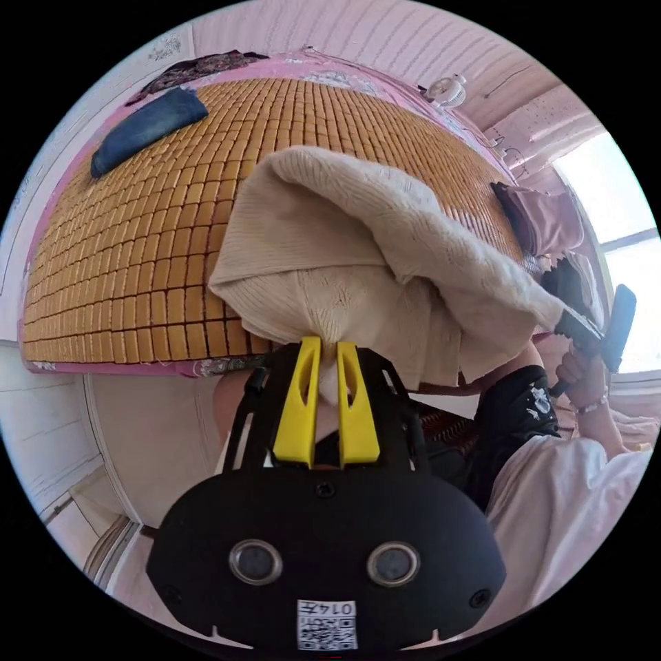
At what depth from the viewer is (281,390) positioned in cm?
8.2

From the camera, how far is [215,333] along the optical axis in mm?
178

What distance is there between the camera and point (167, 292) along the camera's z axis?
16.3cm

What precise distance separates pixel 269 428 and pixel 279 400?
1.4 centimetres

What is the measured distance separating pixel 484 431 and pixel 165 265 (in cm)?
59.4

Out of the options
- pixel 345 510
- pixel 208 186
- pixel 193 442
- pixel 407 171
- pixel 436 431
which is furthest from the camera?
pixel 193 442

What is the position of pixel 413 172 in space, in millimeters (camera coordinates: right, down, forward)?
(154, -319, 275)

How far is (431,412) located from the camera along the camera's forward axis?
1.573 ft

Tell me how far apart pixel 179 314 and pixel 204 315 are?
0.030m

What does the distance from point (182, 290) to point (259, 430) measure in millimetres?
188

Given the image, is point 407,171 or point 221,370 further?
point 407,171

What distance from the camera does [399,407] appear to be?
0.076 meters

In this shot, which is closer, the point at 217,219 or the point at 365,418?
the point at 365,418

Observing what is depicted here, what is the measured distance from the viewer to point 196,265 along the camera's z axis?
0.564 feet

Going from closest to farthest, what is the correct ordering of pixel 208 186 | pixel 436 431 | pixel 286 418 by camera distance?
pixel 286 418, pixel 208 186, pixel 436 431

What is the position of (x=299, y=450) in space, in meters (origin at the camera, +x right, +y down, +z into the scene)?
(-0.012, 0.039, 0.060)

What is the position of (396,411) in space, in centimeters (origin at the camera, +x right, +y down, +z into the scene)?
(2.6, 3.1, 7.5)

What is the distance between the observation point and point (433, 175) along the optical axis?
29.9 cm

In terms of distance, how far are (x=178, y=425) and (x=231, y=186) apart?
2.663 feet

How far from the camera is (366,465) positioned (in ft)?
0.194

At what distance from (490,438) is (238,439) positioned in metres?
0.433

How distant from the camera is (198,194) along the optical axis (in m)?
0.171

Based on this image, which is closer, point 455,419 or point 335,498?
point 335,498
